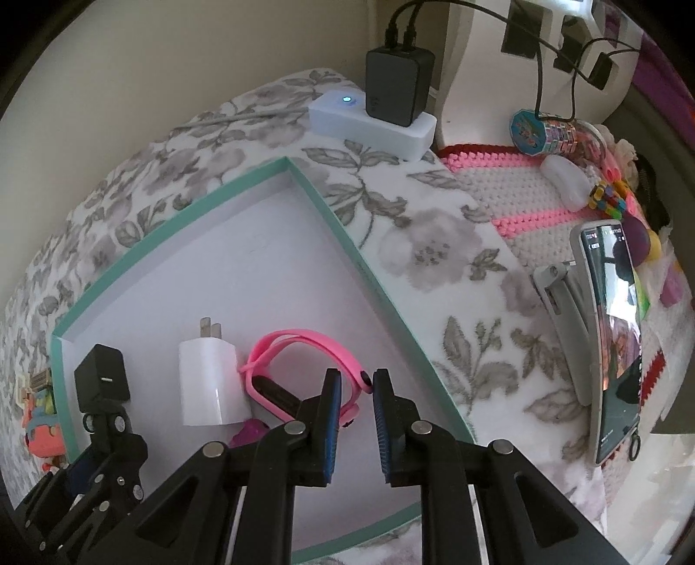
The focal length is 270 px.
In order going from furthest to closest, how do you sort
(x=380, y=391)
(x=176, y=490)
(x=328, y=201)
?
1. (x=328, y=201)
2. (x=380, y=391)
3. (x=176, y=490)

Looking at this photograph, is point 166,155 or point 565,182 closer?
point 565,182

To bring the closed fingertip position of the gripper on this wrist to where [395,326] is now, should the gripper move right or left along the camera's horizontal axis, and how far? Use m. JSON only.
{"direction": "right", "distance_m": 0.022}

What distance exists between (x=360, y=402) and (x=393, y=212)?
0.13 meters

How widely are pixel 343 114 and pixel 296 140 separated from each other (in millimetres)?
55

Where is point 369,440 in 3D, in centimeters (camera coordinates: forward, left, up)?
(13.4, -0.9, -7.4)

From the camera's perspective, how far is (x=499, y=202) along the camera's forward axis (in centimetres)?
20.1

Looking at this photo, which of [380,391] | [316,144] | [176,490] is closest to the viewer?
[176,490]

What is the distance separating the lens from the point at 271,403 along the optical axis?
4.82 inches

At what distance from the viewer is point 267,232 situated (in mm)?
179

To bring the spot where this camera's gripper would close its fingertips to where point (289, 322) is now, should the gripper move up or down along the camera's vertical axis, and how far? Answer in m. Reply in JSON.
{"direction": "up", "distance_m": 0.027}

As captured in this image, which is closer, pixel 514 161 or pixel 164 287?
pixel 164 287

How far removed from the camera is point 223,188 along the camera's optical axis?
163 millimetres

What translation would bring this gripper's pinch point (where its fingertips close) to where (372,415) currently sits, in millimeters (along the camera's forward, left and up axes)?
(9, -10, -23)

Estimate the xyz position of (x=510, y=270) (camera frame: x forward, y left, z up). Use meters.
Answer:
(0.166, -0.113, 0.026)

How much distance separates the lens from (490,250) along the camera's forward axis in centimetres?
17.2

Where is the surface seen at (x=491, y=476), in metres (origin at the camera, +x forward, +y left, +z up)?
(0.055, -0.038, -0.047)

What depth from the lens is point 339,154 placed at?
0.683ft

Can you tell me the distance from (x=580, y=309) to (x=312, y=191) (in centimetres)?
21.4

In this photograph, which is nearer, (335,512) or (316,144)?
(335,512)

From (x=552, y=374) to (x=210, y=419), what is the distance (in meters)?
0.20

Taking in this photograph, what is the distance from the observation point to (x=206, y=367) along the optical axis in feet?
0.35

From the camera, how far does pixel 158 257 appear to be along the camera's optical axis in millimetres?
173

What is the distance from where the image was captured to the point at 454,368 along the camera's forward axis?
14.6 cm

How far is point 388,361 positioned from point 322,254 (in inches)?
3.16

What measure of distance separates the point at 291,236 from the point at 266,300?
48 mm

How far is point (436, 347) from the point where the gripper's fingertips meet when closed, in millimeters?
54
